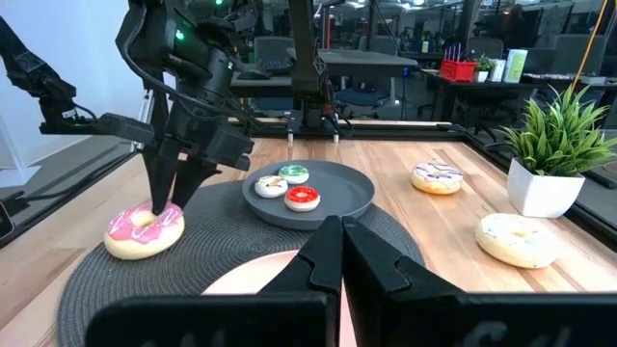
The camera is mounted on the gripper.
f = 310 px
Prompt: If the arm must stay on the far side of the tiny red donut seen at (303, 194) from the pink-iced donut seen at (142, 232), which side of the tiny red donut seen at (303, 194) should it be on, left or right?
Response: Right

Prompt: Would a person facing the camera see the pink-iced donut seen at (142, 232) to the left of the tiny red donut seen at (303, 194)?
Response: No

